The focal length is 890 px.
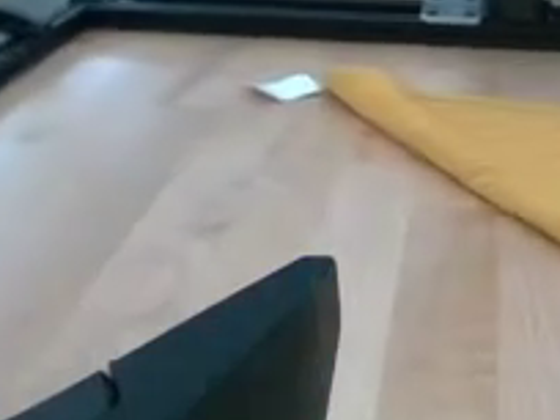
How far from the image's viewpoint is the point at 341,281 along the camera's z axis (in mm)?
432

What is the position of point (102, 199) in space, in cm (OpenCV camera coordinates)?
(-9.2, -0.7, 52.6)

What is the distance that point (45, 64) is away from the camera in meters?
0.73

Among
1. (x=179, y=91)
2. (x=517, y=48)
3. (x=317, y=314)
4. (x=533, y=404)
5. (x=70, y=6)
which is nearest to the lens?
(x=317, y=314)

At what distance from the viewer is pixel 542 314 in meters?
0.39

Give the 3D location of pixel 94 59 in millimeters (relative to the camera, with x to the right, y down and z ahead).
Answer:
(-136, -117, 732)

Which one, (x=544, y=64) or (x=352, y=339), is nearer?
(x=352, y=339)

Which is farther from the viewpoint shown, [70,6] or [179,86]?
[70,6]

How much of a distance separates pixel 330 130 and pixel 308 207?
0.10 metres

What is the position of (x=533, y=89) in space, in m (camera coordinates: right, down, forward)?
(0.186, -0.089, 0.638)

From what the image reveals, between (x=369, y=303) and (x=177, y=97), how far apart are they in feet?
0.95

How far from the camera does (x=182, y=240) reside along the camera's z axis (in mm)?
480

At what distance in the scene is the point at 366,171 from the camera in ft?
1.75

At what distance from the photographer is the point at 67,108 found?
2.126 ft

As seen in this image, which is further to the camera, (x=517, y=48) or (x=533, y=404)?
(x=517, y=48)

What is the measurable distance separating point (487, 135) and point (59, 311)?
0.27m

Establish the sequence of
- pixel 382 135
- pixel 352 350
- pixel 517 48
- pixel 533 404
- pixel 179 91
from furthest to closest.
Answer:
pixel 517 48 > pixel 179 91 > pixel 382 135 > pixel 352 350 > pixel 533 404

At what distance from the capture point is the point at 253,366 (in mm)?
85

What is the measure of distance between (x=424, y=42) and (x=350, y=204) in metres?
0.28

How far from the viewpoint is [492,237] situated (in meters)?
0.46

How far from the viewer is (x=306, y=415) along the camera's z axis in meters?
0.10

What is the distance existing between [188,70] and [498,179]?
0.973 feet

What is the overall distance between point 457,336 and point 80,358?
0.15 metres
